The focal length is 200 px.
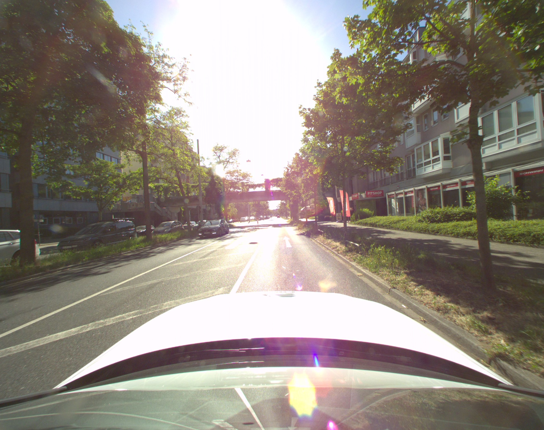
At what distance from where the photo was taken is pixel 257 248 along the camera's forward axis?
9414mm

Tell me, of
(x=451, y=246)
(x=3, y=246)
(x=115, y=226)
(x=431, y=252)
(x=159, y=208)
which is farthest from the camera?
(x=159, y=208)

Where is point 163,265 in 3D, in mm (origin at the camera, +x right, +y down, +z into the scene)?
(-3745, 1710, 6803)

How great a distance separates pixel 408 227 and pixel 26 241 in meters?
18.3

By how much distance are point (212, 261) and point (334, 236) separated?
6581mm

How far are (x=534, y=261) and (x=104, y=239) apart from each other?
58.7 ft

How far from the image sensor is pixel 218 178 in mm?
34075

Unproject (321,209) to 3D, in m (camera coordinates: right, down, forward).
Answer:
(16.07, -1.40, 71.17)

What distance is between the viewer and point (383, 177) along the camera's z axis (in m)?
24.6

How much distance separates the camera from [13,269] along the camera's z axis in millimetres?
6825

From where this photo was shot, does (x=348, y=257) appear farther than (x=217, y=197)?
No

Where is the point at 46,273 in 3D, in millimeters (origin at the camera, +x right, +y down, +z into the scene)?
(-7858, 2021, 6977)

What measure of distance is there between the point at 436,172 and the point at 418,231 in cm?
824

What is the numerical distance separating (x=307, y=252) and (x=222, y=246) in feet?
15.3

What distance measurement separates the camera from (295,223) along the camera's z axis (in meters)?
28.8

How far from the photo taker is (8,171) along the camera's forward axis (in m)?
23.0

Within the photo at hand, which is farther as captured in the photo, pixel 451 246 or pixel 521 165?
pixel 521 165

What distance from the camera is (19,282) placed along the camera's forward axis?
20.4 ft

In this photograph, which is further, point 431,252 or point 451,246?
point 451,246

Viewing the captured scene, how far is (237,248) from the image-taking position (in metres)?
9.51

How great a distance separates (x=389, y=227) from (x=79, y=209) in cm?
4574

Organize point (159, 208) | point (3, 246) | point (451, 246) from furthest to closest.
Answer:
1. point (159, 208)
2. point (3, 246)
3. point (451, 246)

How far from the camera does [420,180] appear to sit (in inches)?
711
